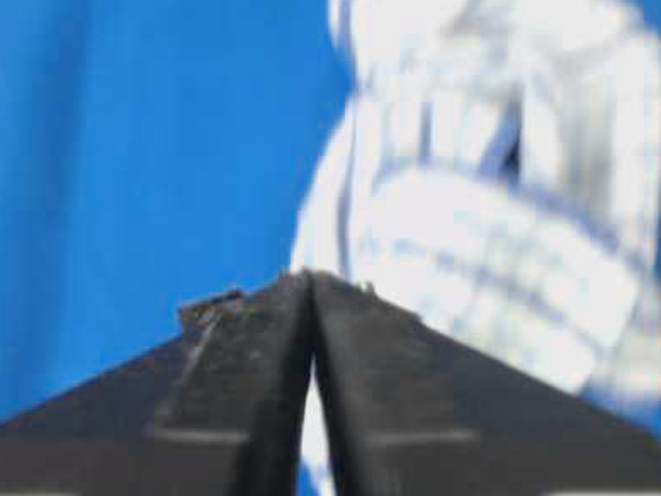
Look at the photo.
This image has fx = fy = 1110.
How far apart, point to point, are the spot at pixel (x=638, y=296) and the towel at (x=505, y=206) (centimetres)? ~5.1 cm
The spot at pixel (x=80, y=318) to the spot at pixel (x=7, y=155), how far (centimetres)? ~6.6 cm
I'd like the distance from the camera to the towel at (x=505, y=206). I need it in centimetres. ~35.5 cm
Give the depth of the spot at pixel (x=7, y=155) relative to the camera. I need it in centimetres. ~37.3 cm
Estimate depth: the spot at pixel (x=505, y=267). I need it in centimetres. ~35.0 cm
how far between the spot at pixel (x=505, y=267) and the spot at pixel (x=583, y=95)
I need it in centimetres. ~8.0 cm
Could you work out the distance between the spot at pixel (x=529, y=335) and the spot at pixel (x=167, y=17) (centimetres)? ~17.5 cm
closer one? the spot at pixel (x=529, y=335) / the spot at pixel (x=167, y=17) the spot at pixel (x=529, y=335)
